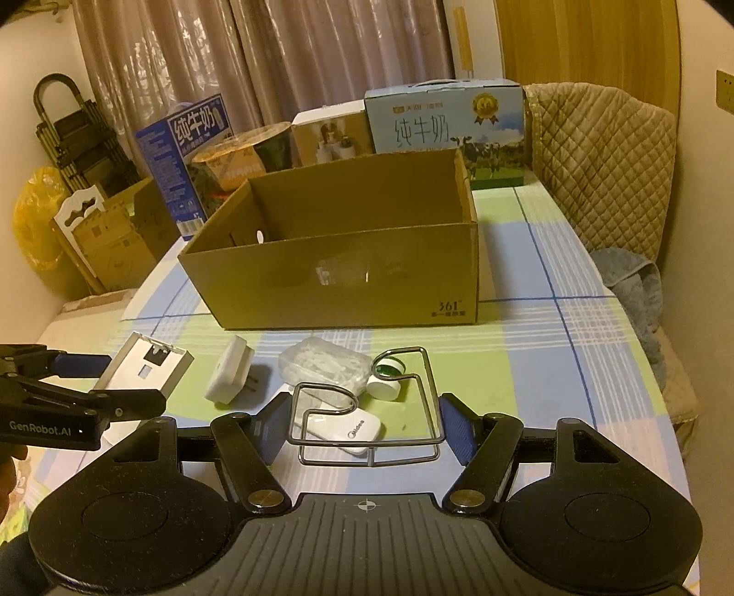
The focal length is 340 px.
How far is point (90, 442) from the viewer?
118mm

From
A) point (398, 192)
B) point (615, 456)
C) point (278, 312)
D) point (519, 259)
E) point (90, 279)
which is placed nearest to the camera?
point (615, 456)

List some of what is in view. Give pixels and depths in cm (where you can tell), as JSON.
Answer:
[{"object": "bent wire rack", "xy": [367, 412]}, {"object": "plug adapter", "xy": [229, 376], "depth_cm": 32.4}, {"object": "table", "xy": [549, 366], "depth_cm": 31.0}, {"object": "open cardboard box", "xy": [340, 257], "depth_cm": 32.6}]

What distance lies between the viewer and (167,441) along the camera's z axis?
0.071 meters

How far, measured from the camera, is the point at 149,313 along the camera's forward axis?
0.522m

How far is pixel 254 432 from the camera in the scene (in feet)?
0.312

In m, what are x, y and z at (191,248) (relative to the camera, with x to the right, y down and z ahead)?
(-0.217, -0.085, 0.380)

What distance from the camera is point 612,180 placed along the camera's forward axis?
58.7 cm

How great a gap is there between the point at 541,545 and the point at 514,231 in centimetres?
50.9

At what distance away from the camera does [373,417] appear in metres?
0.298

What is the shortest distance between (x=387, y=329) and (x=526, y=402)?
176 millimetres

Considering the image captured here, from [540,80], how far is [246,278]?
27.30 inches

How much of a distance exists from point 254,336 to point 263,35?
143.4cm

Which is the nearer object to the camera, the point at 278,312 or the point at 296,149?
the point at 278,312

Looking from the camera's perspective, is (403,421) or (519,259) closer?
(403,421)

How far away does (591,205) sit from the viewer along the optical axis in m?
0.637

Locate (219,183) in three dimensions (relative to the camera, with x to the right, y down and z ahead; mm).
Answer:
(-282, -256, 576)

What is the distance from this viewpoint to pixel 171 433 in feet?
0.247
